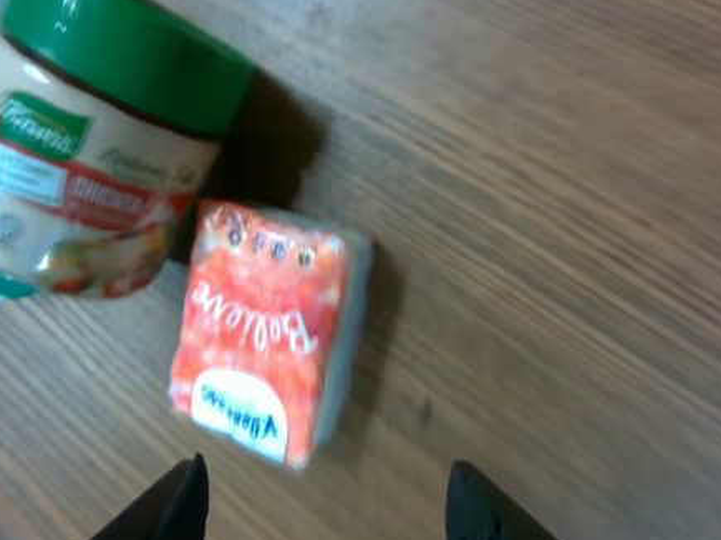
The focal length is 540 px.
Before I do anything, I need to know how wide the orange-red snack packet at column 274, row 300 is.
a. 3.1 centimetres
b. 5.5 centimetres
b

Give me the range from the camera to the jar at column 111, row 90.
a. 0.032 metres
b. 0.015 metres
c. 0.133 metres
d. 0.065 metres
c

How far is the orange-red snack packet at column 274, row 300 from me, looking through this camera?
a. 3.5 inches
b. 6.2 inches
b

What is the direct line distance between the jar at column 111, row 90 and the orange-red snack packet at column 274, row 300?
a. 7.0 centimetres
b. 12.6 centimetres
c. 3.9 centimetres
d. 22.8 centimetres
a

